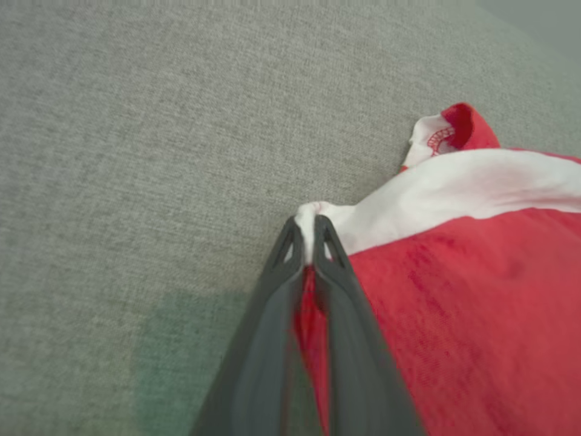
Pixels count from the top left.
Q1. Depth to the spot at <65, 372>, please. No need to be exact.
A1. It's roughly 3 in from the lens.

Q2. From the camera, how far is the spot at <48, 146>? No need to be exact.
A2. That's 4 in.

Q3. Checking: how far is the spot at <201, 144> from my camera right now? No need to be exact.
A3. It's roughly 4 in from the lens.

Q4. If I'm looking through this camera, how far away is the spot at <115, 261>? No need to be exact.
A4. I'd estimate 4 in.

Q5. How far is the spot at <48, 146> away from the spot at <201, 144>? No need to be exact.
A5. I'd say 2 in.

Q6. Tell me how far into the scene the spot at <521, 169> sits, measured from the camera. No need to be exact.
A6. Estimated at 5 in.

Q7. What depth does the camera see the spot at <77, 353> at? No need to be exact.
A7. Roughly 3 in.

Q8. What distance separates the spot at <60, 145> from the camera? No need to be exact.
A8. The depth is 4 in.

